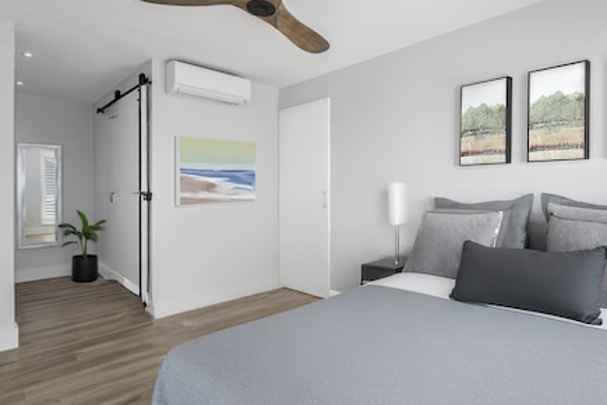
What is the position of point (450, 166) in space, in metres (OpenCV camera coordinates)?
(1.21, -0.29, 2.84)

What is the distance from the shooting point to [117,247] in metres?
4.91

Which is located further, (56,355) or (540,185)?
(56,355)

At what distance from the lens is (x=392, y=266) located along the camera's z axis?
286 centimetres

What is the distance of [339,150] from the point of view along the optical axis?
12.6 feet

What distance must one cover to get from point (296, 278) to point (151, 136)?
217cm

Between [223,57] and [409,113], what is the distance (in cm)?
186

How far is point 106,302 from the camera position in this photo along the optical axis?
4.31 m

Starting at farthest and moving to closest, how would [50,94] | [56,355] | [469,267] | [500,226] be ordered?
1. [50,94]
2. [56,355]
3. [500,226]
4. [469,267]

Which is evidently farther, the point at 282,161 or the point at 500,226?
the point at 282,161

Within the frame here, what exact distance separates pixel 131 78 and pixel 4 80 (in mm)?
1324

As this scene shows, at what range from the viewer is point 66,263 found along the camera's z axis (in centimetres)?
564

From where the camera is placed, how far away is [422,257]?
2.39 meters

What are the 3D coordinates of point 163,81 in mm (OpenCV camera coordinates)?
(-1305, -1175, 3741)

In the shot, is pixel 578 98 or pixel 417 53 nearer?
pixel 578 98

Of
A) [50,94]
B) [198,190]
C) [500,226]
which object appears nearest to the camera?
[500,226]

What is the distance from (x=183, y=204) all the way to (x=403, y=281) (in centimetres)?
249

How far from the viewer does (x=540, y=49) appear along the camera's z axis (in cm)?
225

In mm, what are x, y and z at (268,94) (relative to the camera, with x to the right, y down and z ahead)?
(-386, -1323, 4515)

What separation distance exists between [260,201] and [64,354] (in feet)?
7.25

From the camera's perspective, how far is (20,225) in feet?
17.5

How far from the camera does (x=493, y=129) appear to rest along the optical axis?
8.26 ft

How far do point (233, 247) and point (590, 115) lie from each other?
11.7 ft
